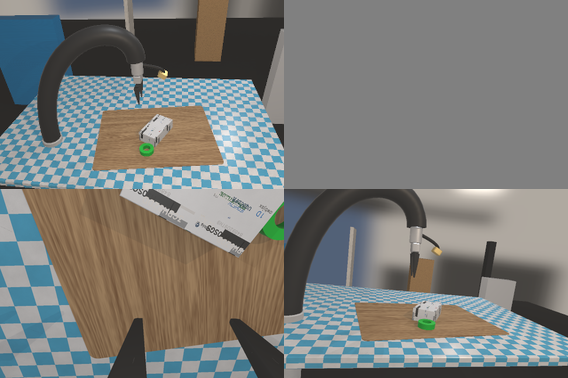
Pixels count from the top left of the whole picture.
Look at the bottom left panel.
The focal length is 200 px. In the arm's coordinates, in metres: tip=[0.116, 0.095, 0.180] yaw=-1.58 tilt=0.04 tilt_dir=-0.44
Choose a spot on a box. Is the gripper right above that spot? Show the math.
Box: at (209, 198)
Where the gripper would land: (157, 245)
Error right in the picture ≈ 0.042 m
Error up in the picture ≈ 0.067 m
Picture right, in the arm's axes = (cos(yaw), sin(yaw)) = (cos(-1.58), sin(-1.58)) = (-0.009, -1.000)
Picture up, in the arm's axes = (-sin(yaw), cos(yaw)) = (1.000, -0.009)
Move = error right × picture right + error up × picture up = 0.042 × (-0.009, -1.000) + 0.067 × (1.000, -0.009) = (0.067, -0.043) m
Goal = tip + move = (0.116, 0.095) + (0.067, -0.043) = (0.183, 0.052) m
Length of the move = √(0.067² + (-0.043)²) = 0.080 m
Lined up (within 0.02 m)? 0.080 ≥ 0.02, so no
